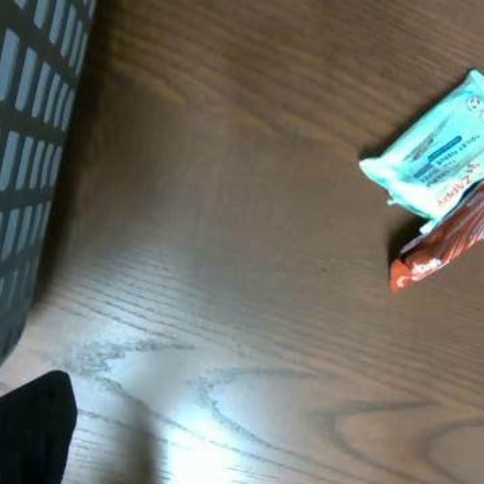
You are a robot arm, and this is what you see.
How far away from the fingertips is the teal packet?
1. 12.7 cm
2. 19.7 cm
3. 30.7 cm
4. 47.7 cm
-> 3
